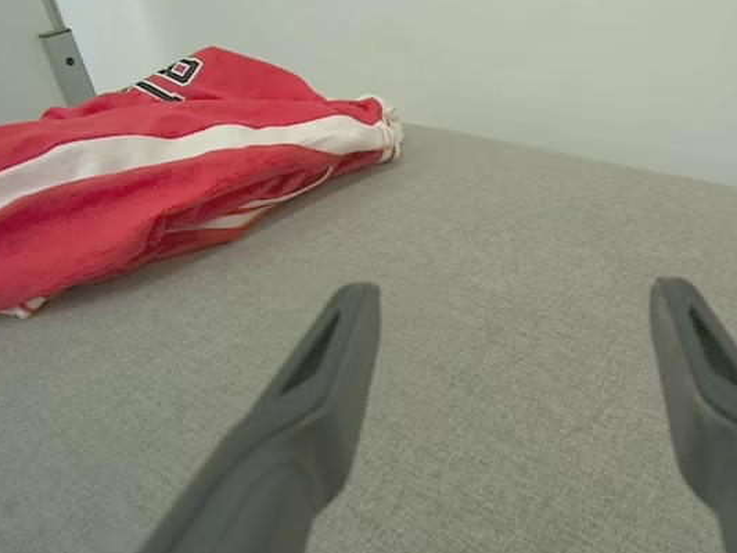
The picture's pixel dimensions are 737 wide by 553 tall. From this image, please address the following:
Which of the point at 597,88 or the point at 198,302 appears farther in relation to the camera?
the point at 597,88

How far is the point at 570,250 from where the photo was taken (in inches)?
13.47

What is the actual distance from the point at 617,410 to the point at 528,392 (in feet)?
0.119

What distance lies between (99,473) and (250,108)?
0.283 meters

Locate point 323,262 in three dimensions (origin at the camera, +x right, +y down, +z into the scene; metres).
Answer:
(-0.023, -0.008, 0.387)

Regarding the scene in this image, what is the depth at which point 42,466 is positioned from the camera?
315 mm

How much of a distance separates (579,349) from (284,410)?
207mm

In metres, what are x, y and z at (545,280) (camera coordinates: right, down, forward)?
(0.086, 0.002, 0.323)

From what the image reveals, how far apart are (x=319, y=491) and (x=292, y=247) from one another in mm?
324

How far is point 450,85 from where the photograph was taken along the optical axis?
772 mm

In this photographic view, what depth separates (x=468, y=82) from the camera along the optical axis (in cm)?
75.1

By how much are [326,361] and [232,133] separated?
0.371m

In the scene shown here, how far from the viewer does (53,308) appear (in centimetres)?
42.3

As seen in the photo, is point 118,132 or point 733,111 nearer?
point 118,132

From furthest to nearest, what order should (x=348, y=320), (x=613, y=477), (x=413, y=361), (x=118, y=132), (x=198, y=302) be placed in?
(x=118, y=132)
(x=198, y=302)
(x=413, y=361)
(x=613, y=477)
(x=348, y=320)

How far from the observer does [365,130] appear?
1.559ft

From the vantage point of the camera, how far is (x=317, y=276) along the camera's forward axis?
374mm

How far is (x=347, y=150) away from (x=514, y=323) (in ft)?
0.698

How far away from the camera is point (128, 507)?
11.02 inches

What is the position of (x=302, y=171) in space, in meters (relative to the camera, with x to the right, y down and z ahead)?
(-0.039, -0.067, 0.452)

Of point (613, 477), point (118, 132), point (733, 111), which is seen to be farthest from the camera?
point (733, 111)

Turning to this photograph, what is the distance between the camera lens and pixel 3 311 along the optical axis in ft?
1.369

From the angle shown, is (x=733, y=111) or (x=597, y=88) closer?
(x=733, y=111)
